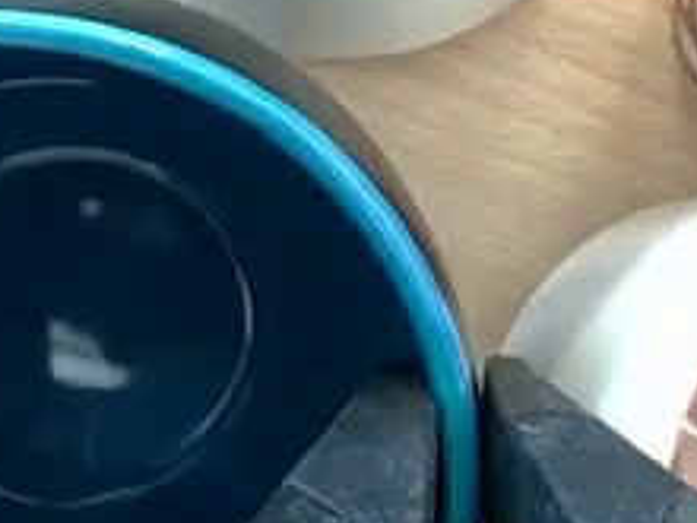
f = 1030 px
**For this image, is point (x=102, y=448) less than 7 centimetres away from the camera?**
no

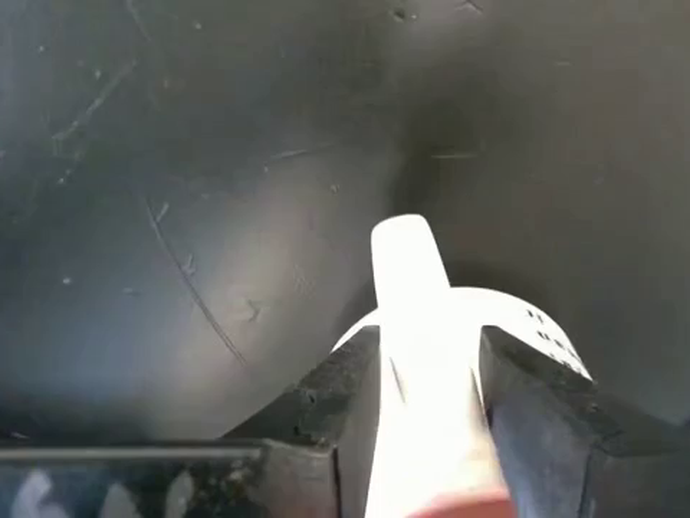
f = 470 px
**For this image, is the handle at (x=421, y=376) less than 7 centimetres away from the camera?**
no

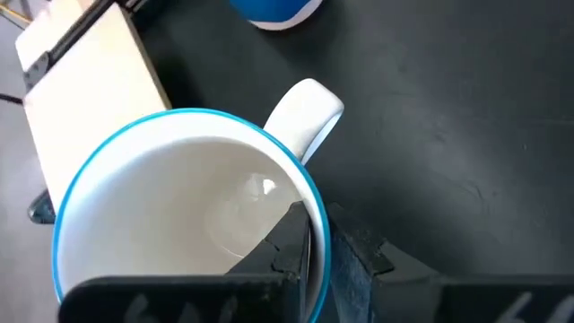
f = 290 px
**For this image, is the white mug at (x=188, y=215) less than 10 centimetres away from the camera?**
no

